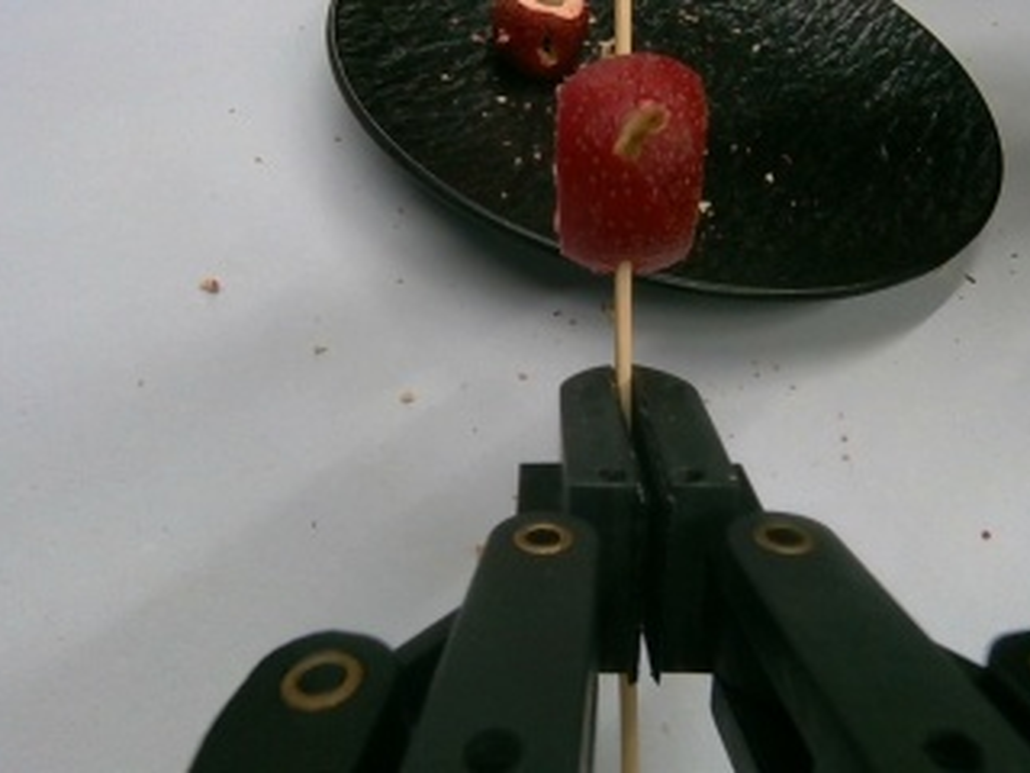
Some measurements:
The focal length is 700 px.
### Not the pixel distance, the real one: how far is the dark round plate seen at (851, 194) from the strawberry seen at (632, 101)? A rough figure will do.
It comes to 149 mm.

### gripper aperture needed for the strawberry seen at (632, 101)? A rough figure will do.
18 mm

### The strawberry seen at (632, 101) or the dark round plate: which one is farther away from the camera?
That's the dark round plate.

